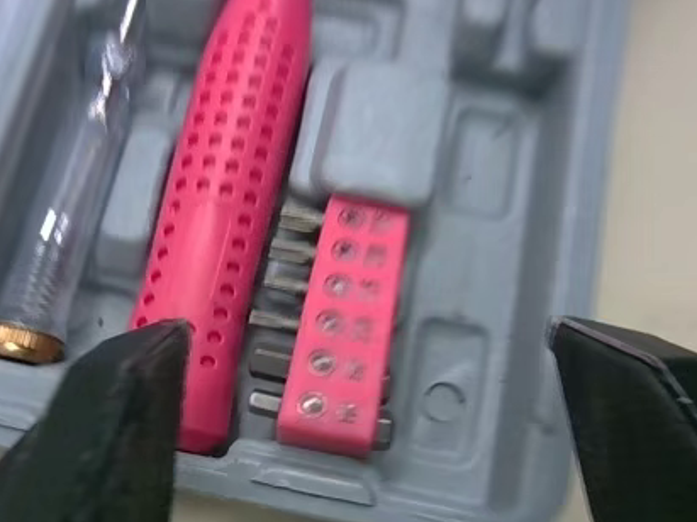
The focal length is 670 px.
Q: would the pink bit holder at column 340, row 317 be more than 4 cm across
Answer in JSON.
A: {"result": false}
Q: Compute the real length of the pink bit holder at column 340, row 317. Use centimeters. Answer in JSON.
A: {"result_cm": 4.8}
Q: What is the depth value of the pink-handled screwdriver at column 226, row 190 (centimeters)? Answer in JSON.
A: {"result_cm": 12.8}
